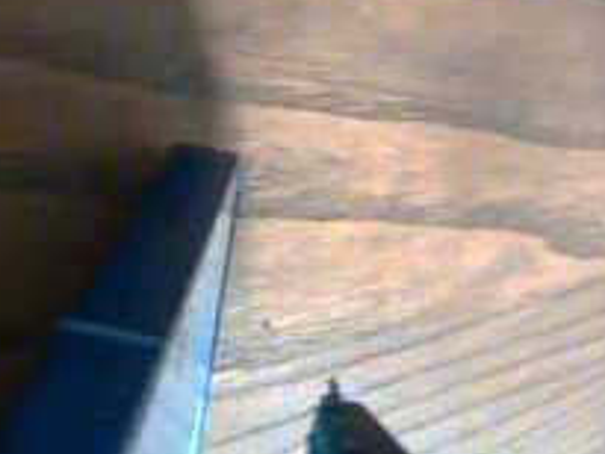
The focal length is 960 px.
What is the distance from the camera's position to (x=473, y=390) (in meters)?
0.176

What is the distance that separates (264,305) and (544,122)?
6.1cm

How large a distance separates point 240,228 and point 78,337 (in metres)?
0.040

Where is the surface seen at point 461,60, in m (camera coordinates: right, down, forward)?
(0.021, -0.023, 0.135)

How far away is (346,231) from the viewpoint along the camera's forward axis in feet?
0.428

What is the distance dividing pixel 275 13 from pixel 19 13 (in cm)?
3.3

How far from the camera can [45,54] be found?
0.085 metres

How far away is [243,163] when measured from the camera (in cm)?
11.1

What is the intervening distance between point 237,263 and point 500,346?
7.4cm

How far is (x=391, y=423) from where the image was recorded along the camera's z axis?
0.158 m

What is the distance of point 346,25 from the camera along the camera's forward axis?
0.377ft

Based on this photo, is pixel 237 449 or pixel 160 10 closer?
pixel 160 10

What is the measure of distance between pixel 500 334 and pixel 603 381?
5.4cm

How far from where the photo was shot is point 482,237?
0.518 feet

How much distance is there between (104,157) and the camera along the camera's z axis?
0.095 m

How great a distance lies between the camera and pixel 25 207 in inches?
3.54

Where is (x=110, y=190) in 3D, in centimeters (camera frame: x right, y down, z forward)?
(-2.0, -0.4, 9.7)

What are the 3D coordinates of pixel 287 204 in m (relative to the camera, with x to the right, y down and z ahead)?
(-0.002, -0.003, 0.119)
